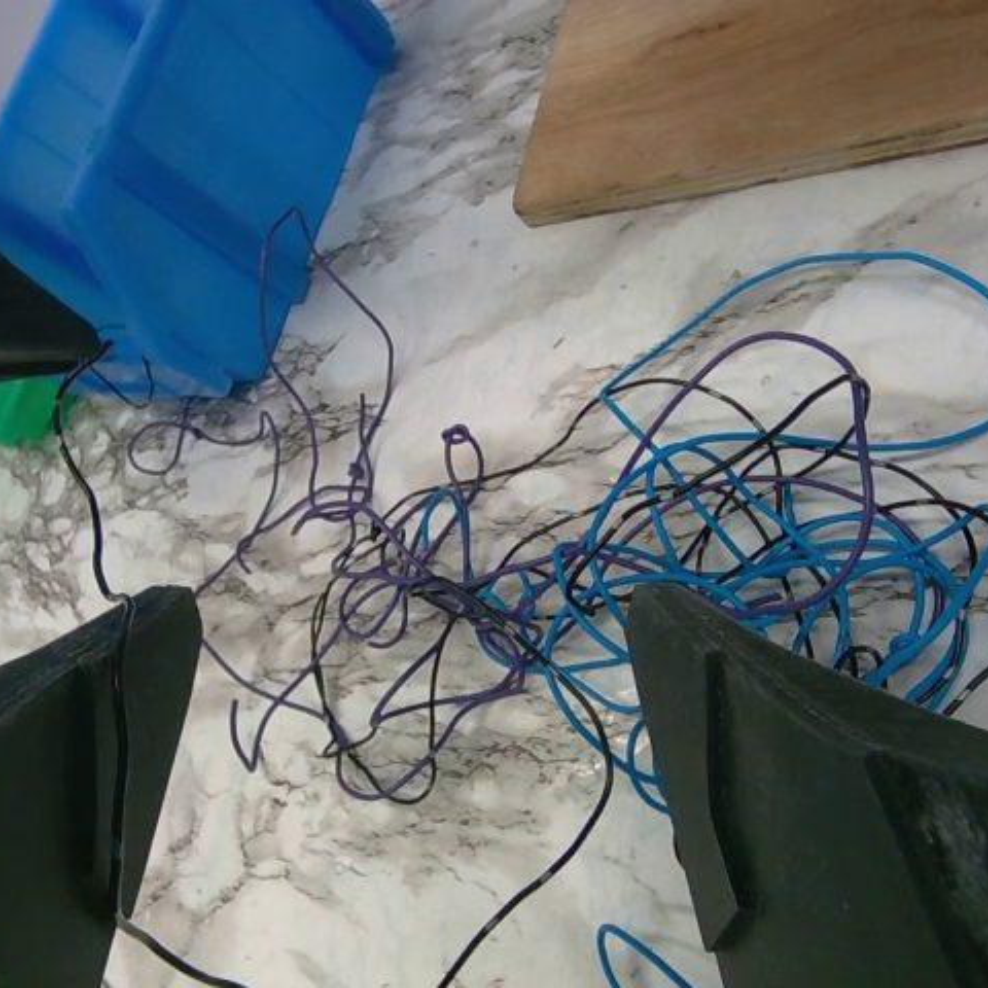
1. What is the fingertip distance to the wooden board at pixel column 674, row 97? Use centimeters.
It measures 21.6 cm.
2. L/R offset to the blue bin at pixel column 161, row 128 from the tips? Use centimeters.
Best guess: 10.6 cm to the left.
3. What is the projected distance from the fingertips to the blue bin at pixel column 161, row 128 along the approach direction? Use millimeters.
Around 241 mm forward.
